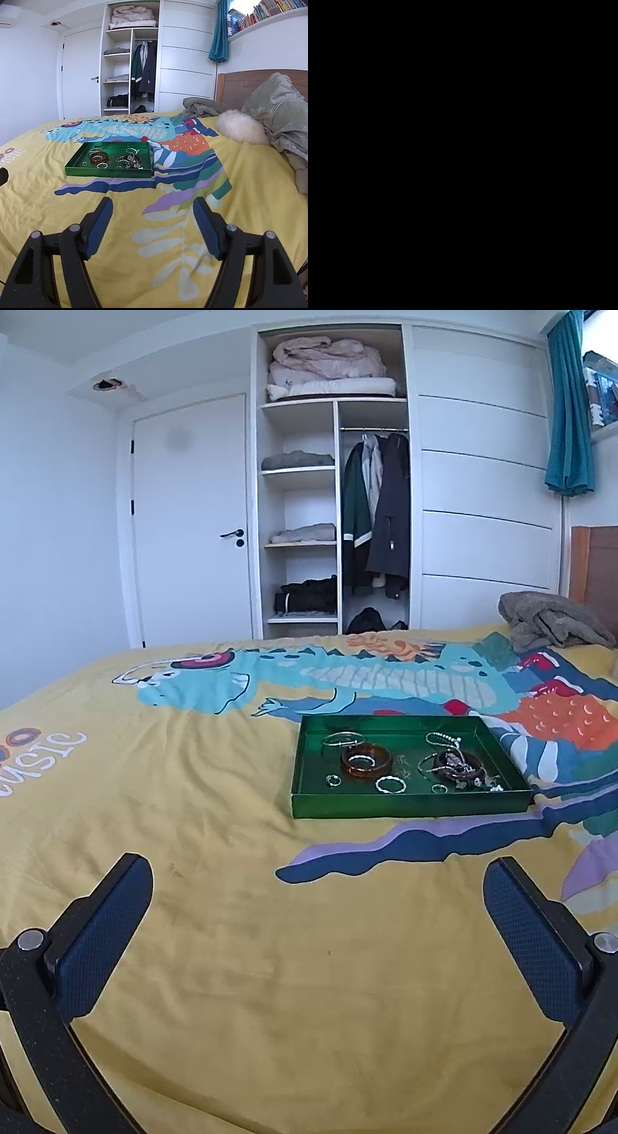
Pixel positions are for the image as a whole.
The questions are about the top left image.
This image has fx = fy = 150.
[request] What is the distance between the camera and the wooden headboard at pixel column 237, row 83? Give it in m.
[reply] 0.966 metres
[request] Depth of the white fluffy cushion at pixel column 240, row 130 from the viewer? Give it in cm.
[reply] 48.5 centimetres
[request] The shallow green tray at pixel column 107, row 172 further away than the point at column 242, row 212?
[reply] yes
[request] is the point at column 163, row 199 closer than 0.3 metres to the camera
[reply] no
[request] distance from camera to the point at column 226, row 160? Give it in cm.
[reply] 41.0 centimetres
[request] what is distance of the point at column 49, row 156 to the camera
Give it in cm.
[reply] 54.7 centimetres
